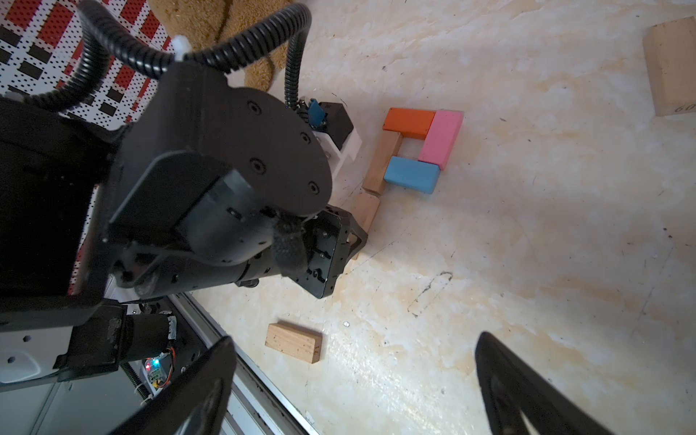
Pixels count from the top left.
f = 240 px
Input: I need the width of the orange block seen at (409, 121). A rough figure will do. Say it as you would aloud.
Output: three centimetres
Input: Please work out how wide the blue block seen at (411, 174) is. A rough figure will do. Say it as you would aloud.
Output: three centimetres
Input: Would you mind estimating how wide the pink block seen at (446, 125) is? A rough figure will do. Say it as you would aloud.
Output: three centimetres
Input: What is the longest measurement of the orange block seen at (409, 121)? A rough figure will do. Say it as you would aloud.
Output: six centimetres
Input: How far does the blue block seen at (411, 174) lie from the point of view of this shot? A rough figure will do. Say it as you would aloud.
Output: twenty-eight centimetres
